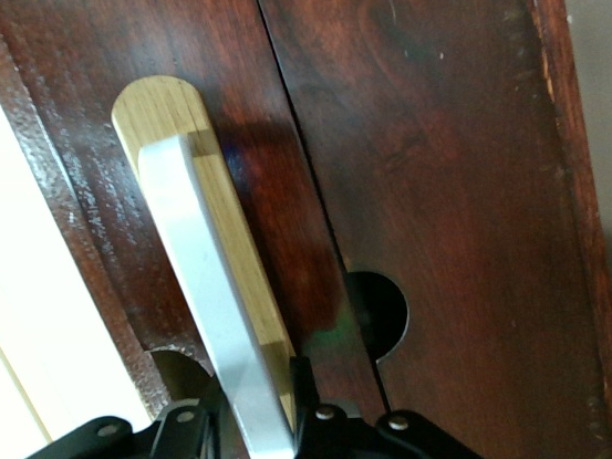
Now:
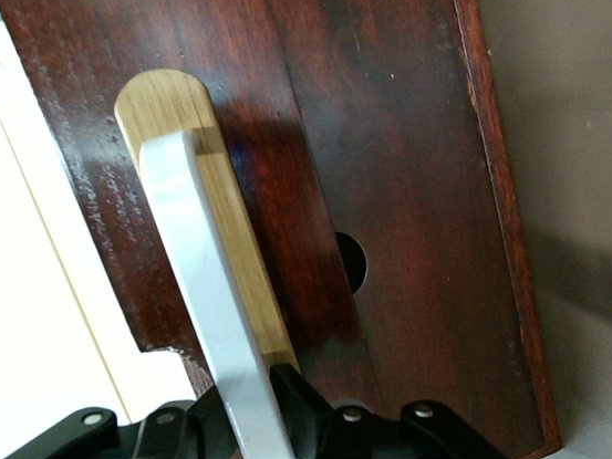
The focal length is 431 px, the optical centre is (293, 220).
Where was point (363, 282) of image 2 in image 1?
[403, 334]
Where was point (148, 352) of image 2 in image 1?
moved
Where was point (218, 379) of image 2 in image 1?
moved
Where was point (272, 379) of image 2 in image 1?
moved
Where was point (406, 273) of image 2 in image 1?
[460, 320]
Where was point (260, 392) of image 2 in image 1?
moved
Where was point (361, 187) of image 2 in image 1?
[400, 210]
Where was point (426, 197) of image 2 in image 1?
[486, 219]
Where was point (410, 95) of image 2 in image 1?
[465, 81]
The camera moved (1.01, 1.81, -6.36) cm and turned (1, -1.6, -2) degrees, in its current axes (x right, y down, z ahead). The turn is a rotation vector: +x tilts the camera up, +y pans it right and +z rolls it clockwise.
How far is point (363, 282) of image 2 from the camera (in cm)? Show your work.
Match in image 1: (403, 334)
Lens distortion: small
Corrected for the turn = (403, 334) rotated by (-1, 1.6, 2) degrees = (412, 347)
Parallax in y = 347 - 282 = 65 px
Pixels from centre = 347 - 220 = 127 px
Depth = (focal length * move down - pixels from centre * move ahead) / parallax = (431 * 1.81 - 127 * (-6.36)) / 65 = (780.11 - (-807.72)) / 65 = 1587.83 / 65 = 24.4 cm
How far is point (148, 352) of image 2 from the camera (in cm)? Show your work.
Match in image 1: it moved, so can't triangulate
Estimated depth ≈ 15.2 cm
